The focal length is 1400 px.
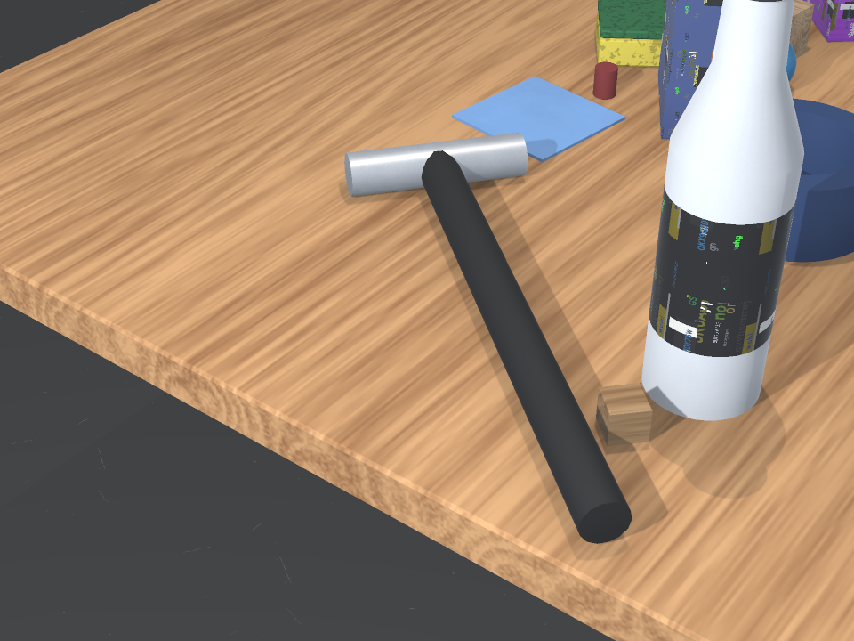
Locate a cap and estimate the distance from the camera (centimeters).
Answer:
[605,80], 95.1 centimeters

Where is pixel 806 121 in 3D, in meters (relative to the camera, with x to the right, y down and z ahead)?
(0.230, -0.121, 0.848)

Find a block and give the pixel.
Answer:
[624,414]

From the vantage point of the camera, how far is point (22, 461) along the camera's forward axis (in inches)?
68.26

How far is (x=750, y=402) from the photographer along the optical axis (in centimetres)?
69.5

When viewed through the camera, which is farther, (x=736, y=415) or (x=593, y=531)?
(x=736, y=415)

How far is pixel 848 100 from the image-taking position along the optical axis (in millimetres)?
959

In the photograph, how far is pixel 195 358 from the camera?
2.397 feet

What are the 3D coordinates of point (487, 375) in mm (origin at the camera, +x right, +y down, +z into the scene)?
(31, 28, 720)

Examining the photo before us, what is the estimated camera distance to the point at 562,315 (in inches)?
29.95

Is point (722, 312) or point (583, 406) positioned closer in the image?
point (722, 312)

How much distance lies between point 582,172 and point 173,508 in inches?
36.91

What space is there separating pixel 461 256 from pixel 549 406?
14.2 cm

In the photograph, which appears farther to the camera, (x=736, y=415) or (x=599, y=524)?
(x=736, y=415)

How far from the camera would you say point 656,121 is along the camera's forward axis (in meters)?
0.935

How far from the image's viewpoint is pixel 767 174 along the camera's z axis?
0.609 metres

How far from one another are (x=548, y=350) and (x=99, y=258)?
0.275 meters

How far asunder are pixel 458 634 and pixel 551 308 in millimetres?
825

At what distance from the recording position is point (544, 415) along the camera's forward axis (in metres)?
0.660
